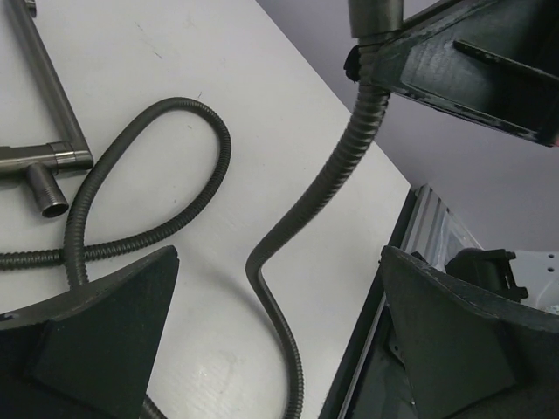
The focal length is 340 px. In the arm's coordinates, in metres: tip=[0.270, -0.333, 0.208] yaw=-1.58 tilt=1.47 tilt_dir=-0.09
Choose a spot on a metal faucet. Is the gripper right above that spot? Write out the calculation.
Metal faucet: at (33, 165)
Where the gripper would land: (143, 334)
Error right in the image ~ -0.114 m
Error up in the image ~ 0.105 m
Image right, in the arm's axes = (cos(yaw), sin(yaw)) = (cos(-1.58), sin(-1.58)) = (-0.009, -1.000)
Image up, in the arm's axes = (-sin(yaw), cos(yaw)) = (1.000, -0.009)
Move = error right * image right + error up * image up = -0.114 * (-0.009, -1.000) + 0.105 * (1.000, -0.009) = (0.106, 0.113) m
Target = tip + move = (0.270, -0.333) + (0.106, 0.113) = (0.376, -0.220) m
Length of the move = sqrt(0.106**2 + 0.113**2) = 0.155 m
Lined up (within 0.02 m)? 0.155 >= 0.02, so no
